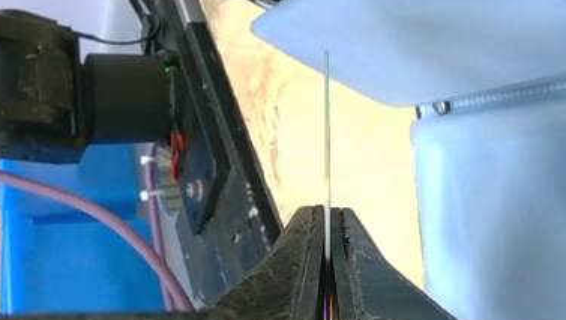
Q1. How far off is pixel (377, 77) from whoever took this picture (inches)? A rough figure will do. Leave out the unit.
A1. 7

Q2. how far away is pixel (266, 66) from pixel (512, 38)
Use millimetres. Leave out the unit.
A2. 219

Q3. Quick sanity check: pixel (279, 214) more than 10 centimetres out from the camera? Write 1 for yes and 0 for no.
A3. 1

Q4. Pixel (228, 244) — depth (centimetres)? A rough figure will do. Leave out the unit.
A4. 40

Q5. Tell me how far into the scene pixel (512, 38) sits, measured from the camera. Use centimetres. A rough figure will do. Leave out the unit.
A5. 14

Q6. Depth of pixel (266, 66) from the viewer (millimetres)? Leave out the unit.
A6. 351

